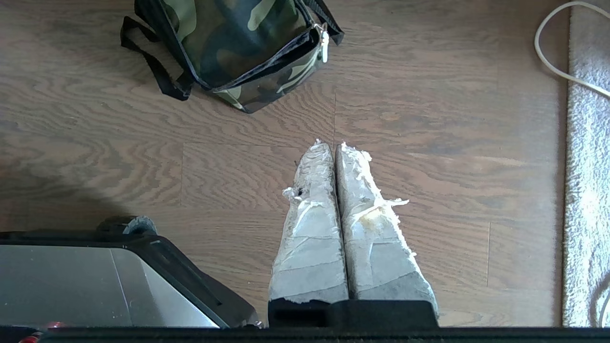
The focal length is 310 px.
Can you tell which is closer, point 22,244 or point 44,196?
point 22,244

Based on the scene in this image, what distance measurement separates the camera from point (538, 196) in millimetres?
604

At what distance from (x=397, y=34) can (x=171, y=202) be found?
22.24 inches

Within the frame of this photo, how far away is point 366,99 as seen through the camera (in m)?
0.61

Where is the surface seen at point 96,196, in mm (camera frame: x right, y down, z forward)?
(-426, 45, 620)

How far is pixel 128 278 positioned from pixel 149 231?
0.23 m

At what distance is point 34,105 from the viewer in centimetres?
62.4

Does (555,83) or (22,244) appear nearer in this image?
(22,244)

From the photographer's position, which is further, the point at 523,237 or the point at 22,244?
the point at 523,237

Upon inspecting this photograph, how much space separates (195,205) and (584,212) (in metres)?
0.78

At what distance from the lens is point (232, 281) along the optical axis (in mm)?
616

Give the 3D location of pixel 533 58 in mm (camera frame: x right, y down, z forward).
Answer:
(450, -229, 605)

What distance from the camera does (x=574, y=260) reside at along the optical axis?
0.61 metres

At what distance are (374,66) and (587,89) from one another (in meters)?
0.42

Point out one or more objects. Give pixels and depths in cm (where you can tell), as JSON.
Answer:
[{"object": "white cord", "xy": [538, 49]}, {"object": "bag", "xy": [238, 43], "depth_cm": 44.9}]

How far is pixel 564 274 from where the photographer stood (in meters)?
0.61

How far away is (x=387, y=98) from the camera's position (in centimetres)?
61.0

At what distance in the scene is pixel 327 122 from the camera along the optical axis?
61.1 cm
